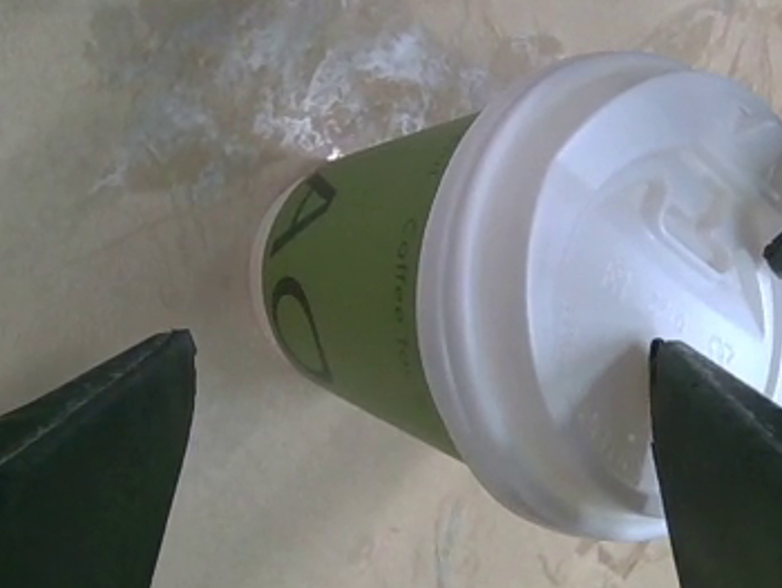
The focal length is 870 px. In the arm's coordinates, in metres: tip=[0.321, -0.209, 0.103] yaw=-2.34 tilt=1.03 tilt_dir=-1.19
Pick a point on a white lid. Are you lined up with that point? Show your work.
White lid: at (611, 204)
Where the gripper would land if lowered straight down: (415, 354)
Offset right in the image ≈ 0.022 m
Offset up in the image ≈ 0.025 m
Image right, in the arm's axes = (cos(yaw), sin(yaw)) = (cos(-2.34), sin(-2.34)) = (-0.696, -0.718)
Image up, in the arm's axes = (-sin(yaw), cos(yaw)) = (0.718, -0.696)
Move = offset right × image right + offset up × image up = 0.022 × (-0.696, -0.718) + 0.025 × (0.718, -0.696) = (0.003, -0.033) m
Goal = tip + move = (0.321, -0.209) + (0.003, -0.033) = (0.324, -0.242) m
Distance to move = √(0.003² + (-0.033)²) = 0.033 m
Lined up (within 0.02 m)? 0.033 ≥ 0.02, so no
